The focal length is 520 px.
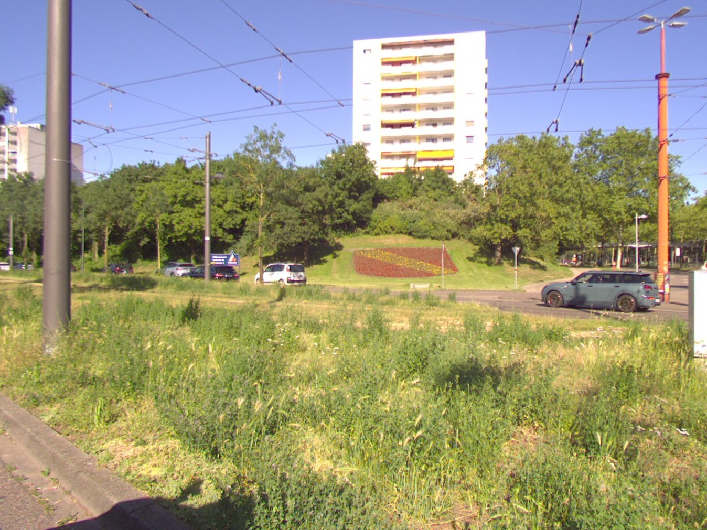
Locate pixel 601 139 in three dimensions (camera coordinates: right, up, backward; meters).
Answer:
(34.91, 17.11, -71.37)

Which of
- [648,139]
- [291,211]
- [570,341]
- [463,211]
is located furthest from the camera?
[648,139]

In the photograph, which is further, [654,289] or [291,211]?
[291,211]

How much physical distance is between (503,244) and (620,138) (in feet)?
112

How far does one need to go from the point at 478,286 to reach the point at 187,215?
3034 cm

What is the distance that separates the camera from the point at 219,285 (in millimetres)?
24905

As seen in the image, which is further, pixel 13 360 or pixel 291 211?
pixel 291 211

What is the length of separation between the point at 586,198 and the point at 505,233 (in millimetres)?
31575

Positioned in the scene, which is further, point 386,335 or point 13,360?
point 386,335

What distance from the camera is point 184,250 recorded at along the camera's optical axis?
6266 cm

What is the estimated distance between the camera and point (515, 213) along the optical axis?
141 feet

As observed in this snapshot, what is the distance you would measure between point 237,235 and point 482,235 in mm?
32057

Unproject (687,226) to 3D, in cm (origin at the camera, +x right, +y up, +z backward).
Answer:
(4984, 551, -7521)

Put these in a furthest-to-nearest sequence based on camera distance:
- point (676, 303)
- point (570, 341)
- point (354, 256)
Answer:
point (354, 256) → point (676, 303) → point (570, 341)

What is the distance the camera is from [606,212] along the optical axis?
76.3 meters

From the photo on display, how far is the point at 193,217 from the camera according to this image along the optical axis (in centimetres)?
5415

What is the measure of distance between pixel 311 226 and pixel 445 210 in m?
18.7

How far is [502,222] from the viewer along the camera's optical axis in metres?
45.2

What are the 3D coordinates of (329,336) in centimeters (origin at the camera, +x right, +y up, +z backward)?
(-44, -132, -998)

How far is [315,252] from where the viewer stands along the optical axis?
169ft

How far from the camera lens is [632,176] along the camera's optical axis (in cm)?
6865

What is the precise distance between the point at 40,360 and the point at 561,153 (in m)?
76.5

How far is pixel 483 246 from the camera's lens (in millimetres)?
51607
